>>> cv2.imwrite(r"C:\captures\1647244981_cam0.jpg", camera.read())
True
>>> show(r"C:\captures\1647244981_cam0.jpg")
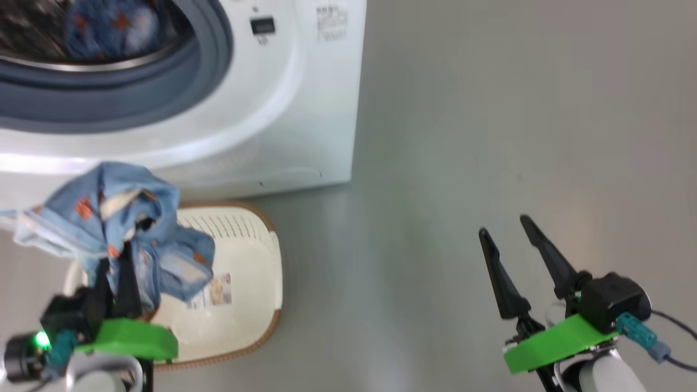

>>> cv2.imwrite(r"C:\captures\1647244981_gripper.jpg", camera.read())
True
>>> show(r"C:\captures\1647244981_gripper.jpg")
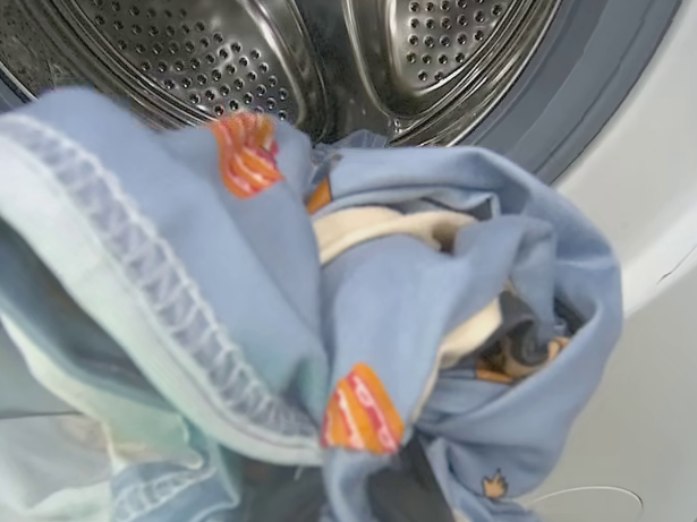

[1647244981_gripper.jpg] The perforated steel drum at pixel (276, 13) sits 46.3 centimetres from the camera.
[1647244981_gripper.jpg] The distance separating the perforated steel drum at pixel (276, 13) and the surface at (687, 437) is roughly 43.2 centimetres.
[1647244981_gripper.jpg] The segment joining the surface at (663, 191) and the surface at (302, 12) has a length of 33.3 centimetres.
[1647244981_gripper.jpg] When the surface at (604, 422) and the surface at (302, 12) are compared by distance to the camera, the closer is the surface at (604, 422).
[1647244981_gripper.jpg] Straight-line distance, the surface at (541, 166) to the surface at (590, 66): 4.1 centimetres.
